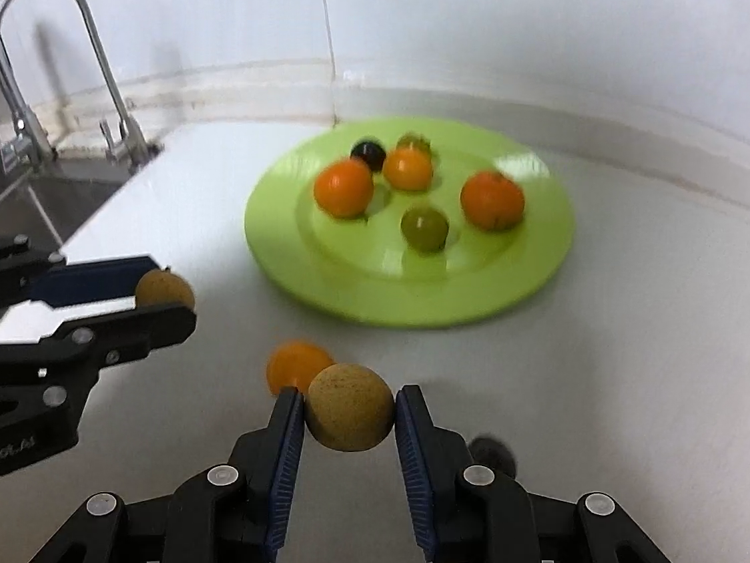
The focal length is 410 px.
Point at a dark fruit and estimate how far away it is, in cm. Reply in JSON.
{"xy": [426, 227], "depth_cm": 22.8}
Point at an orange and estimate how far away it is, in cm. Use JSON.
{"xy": [493, 202], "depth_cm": 23.1}
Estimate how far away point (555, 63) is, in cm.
27.5
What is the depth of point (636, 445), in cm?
15.0
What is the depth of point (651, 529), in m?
0.121
